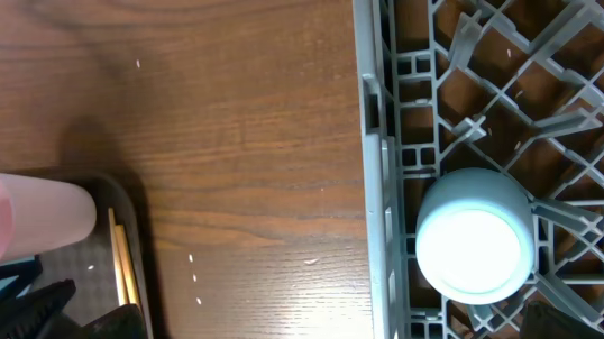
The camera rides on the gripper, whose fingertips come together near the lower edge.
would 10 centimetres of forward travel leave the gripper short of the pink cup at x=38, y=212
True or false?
true
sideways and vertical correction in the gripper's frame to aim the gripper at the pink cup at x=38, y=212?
0.240 metres left, 0.058 metres down
